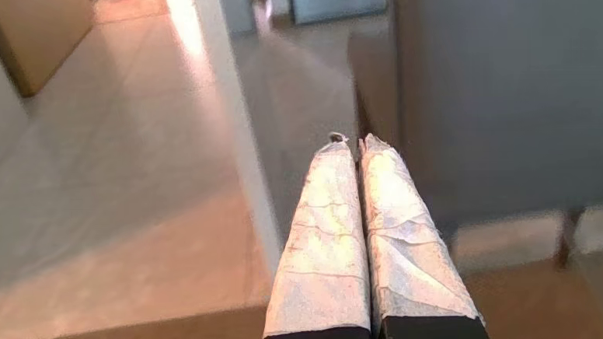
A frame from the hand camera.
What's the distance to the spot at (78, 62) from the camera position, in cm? 258.6 centimeters.
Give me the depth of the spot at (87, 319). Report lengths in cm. 113.0 centimeters.
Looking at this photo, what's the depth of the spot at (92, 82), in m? 2.341 meters.
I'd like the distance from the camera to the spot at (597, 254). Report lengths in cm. 106.8 centimeters.
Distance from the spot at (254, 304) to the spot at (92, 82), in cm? 166.2 centimeters.
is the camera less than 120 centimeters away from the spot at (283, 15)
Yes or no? No.
